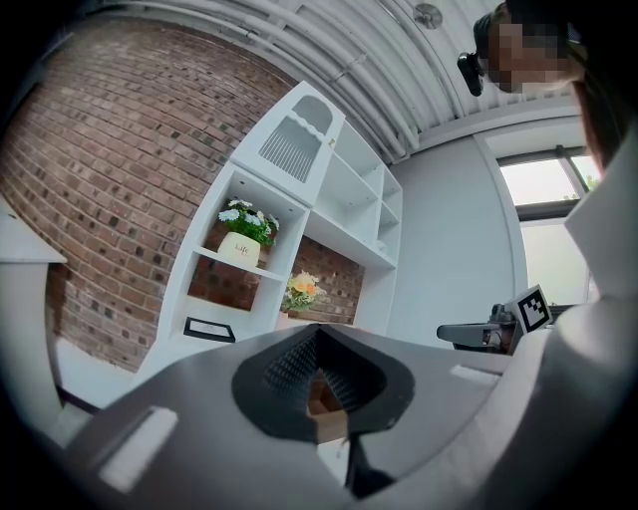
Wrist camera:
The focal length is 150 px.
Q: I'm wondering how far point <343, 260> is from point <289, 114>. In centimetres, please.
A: Roughly 90.0 cm in a straight line.
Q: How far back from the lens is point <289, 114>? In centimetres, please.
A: Depth: 45.1 cm.
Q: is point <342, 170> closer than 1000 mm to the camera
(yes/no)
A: yes
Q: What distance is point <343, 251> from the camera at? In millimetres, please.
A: It's about 865 mm away.
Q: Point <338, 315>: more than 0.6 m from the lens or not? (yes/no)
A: yes
